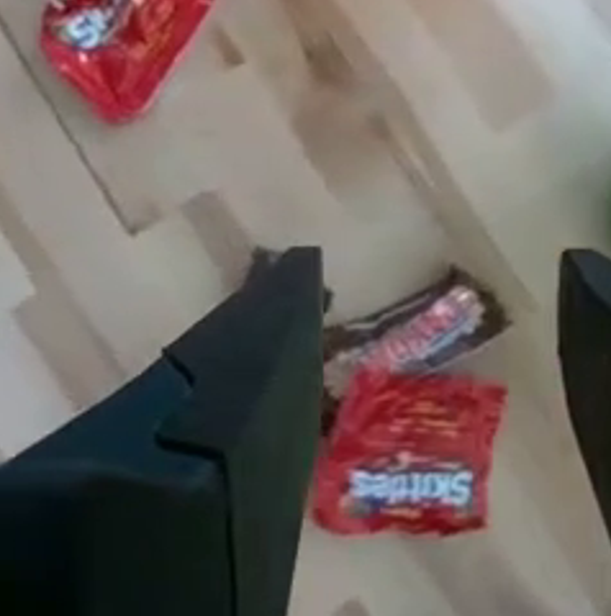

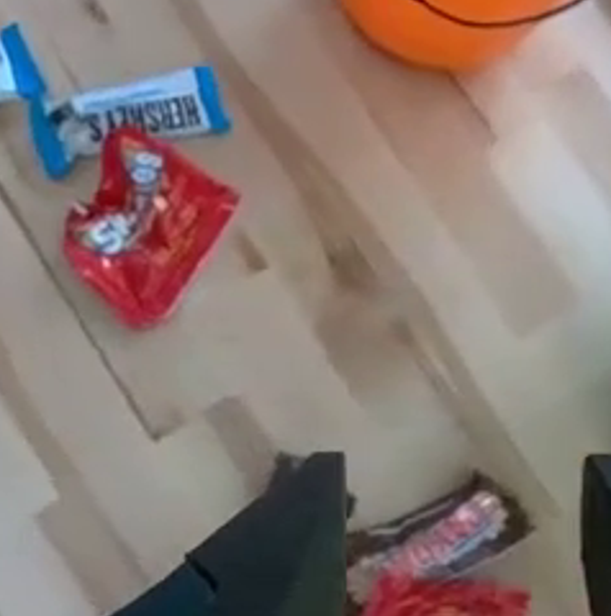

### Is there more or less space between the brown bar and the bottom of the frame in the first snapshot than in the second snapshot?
more

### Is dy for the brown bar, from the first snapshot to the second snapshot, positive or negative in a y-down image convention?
positive

